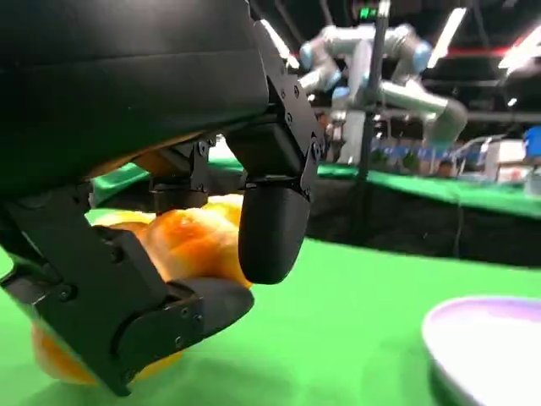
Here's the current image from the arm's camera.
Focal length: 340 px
Depth of the surface at [267, 335] from the viewer?

About 22.5cm

Camera-wise, the surface at [380, 335] or the surface at [456, 134], which is closer?

The surface at [380, 335]

How far do you reckon the surface at [267, 335] is from the surface at [456, 134]?

About 142.3cm

Is the surface at [274, 198] more in the foreground than the surface at [429, 19]? Reply YES or NO.

YES

From this vantage point, how far off is the surface at [14, 330]?

About 20.8cm

distance from camera to the surface at [481, 370]?

About 18.9cm

Please compute the straight-line distance between the surface at [14, 330] and the surface at [481, 370].

About 28.4cm

